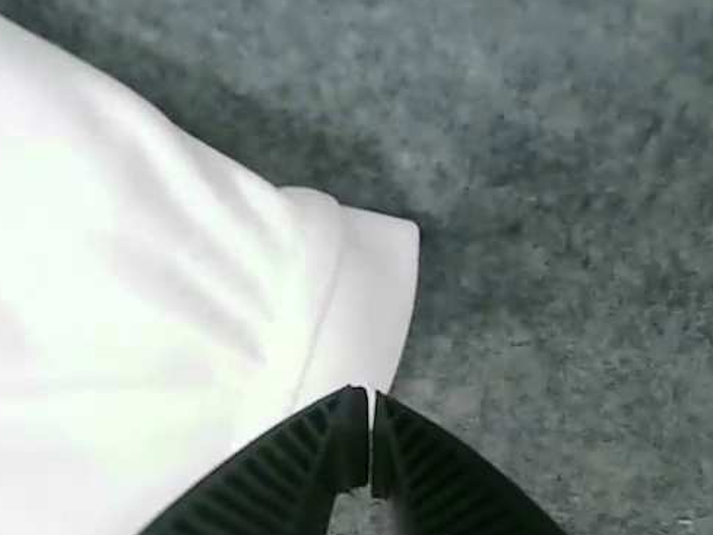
sensor-to-shirt @ [107, 271] distance: 5.0 inches.
distance from the shirt @ [107, 271] to the point at [276, 307]: 1.2 inches.
closer to viewer the point at [490, 12] vs the point at [653, 420]: The point at [490, 12].
the point at [187, 439] distance to camera: 5.4 inches.
